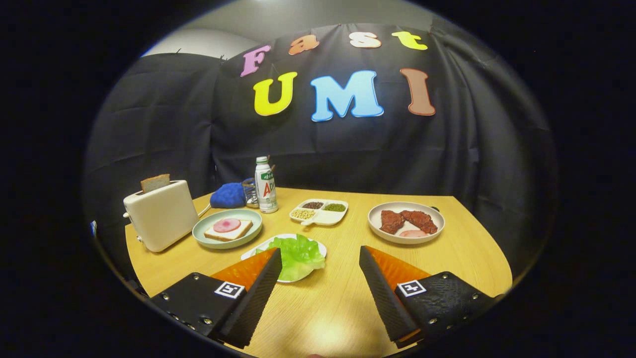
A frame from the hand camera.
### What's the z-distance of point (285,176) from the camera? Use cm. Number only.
85.4

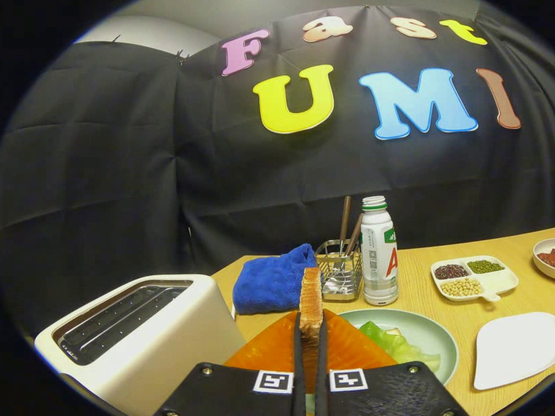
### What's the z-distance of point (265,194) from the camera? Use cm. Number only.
82.1

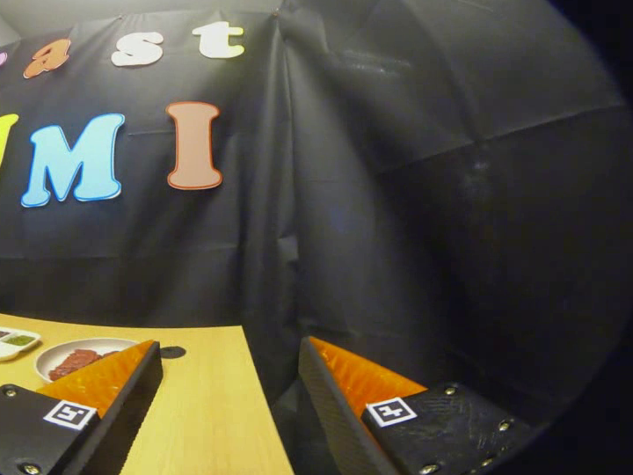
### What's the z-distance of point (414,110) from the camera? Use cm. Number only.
59.4

